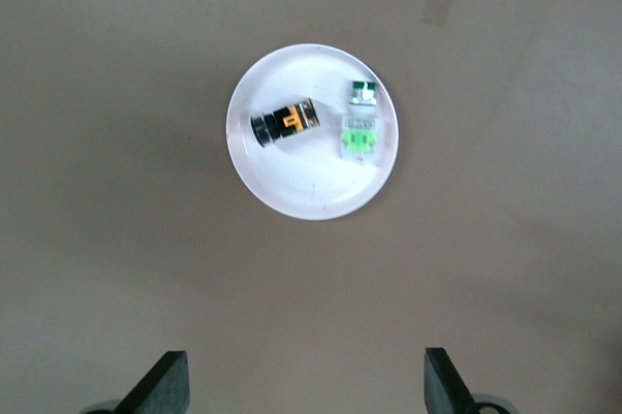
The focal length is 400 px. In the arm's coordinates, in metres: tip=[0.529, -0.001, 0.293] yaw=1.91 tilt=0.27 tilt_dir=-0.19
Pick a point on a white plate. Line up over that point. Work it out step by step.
White plate: pixel (300, 176)
Going straight down, the gripper lands at: (361, 177)
Gap right in the image ≈ -0.071 m
Gap up in the image ≈ 0.000 m
Image right, in the arm's axes = (cos(yaw), sin(yaw)) = (cos(1.91), sin(1.91)) = (-0.333, 0.943)
Image up, in the arm's axes = (-sin(yaw), cos(yaw)) = (-0.943, -0.333)
Move = gap right × image right + gap up × image up = -0.071 × (-0.333, 0.943) + 0.000 × (-0.943, -0.333) = (0.024, -0.067) m
Goal = tip + move = (0.529, -0.001) + (0.024, -0.067) = (0.553, -0.068) m
Distance to move = √(0.024² + (-0.067)²) = 0.071 m
Lined up before moving (within 0.02 m)? 0.071 ≥ 0.02, so no
